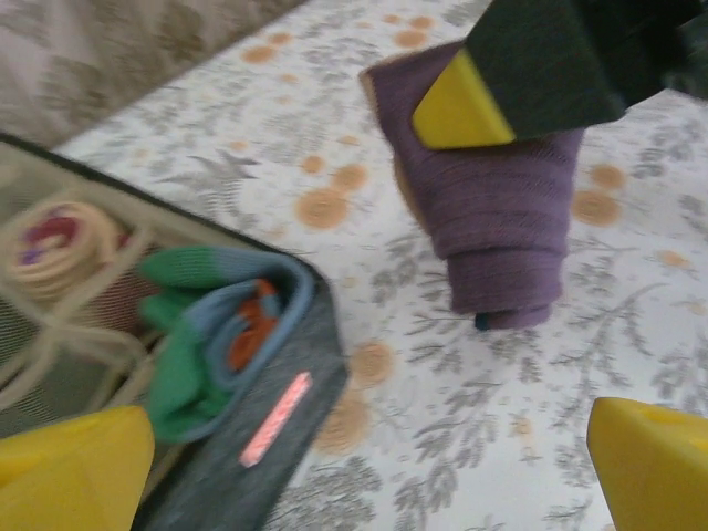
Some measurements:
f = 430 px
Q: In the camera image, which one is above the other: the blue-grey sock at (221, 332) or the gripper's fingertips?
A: the blue-grey sock at (221, 332)
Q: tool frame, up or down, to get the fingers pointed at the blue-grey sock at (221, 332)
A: down
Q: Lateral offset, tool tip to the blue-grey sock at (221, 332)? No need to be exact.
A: left by 6 cm
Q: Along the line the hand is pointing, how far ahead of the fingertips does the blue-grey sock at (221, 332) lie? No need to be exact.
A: approximately 9 cm
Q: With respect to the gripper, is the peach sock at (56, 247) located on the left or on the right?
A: left
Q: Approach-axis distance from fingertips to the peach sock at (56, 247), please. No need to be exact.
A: approximately 14 cm
